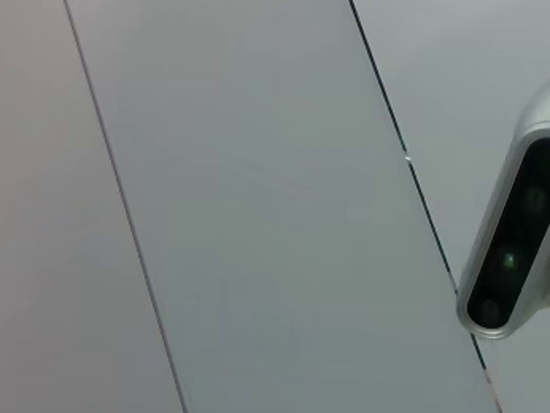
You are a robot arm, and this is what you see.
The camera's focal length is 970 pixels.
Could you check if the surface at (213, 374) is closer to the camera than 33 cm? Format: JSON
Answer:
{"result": false}
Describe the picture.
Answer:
A plain, pale grey panelled surface with dark seams fills the view, with a rounded silver device with a black face at the right edge.
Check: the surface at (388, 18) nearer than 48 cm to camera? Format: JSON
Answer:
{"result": false}
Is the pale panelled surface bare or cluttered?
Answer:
Bare
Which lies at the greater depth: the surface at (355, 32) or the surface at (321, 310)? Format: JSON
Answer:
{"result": "surface at (355, 32)"}
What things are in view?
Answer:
Pale panels and a camera-like device
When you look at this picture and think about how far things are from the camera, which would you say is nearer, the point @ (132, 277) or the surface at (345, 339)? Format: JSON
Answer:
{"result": "point @ (132, 277)"}
